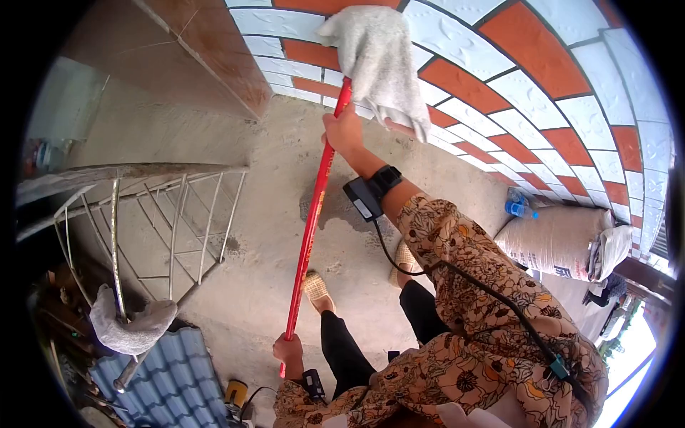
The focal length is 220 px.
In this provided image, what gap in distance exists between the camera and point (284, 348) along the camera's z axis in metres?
0.464

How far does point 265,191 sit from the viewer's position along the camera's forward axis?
2.708ft

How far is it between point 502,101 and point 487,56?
148mm

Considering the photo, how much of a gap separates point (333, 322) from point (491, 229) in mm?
973

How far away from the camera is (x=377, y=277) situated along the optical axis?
97.8cm

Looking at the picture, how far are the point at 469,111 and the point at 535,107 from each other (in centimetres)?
19.5

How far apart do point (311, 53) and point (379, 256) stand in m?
0.819

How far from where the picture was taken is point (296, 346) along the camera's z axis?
1.552 ft

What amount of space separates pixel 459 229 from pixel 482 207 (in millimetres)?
951

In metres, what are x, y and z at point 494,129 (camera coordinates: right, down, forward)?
(0.413, -0.252, 0.481)

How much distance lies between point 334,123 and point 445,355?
373 millimetres

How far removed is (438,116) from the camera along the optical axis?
1.884 ft

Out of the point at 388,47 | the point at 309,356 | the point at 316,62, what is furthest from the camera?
the point at 309,356

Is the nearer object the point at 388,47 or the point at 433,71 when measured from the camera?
the point at 388,47

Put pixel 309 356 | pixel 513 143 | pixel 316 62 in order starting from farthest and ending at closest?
pixel 309 356, pixel 513 143, pixel 316 62

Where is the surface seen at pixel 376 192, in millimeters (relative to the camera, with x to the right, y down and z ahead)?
(43, -40, 346)

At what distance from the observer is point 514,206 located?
3.172ft

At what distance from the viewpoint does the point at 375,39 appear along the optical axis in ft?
0.795

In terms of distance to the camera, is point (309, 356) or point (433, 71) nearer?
point (433, 71)

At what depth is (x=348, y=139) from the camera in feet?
1.157

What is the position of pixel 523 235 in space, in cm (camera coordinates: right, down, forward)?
(95.7, 9.5, 92.1)

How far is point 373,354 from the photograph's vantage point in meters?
1.125

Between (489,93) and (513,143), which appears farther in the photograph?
(513,143)
